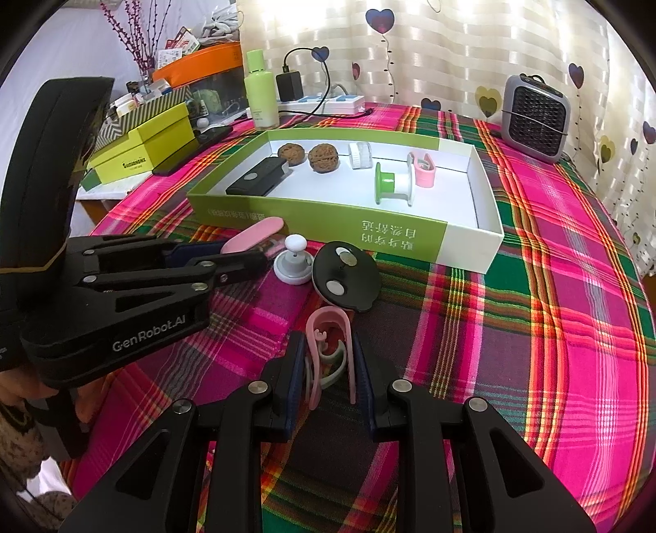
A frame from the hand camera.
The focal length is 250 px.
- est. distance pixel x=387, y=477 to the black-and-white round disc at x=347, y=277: 10.3 centimeters
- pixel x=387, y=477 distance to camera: 8.2 centimeters
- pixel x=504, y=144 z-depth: 29.4 centimeters
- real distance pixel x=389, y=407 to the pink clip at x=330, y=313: 5.8 centimeters
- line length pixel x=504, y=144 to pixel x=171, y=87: 75.9 centimeters
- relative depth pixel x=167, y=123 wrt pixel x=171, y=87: -6.8 centimeters
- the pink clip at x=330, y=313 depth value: 12.1 centimeters
